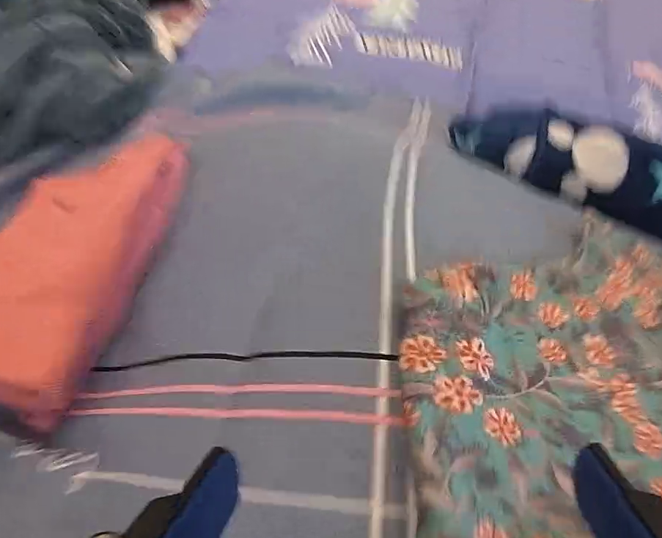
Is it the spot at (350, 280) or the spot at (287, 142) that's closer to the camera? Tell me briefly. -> Going with the spot at (350, 280).
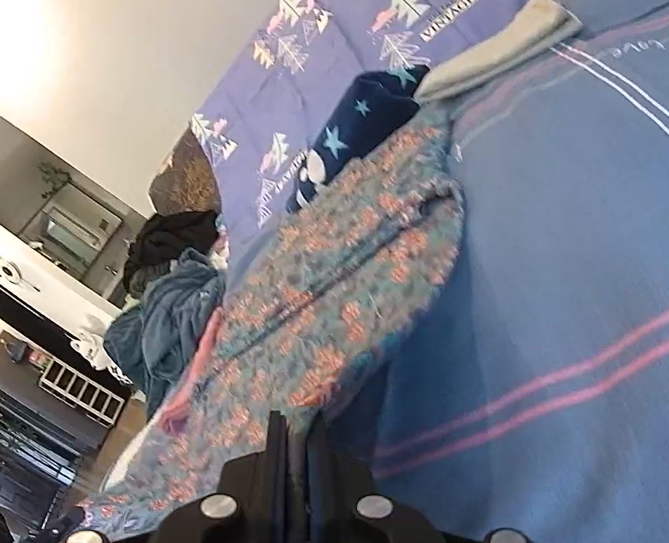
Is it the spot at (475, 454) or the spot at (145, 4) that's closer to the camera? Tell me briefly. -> Going with the spot at (475, 454).
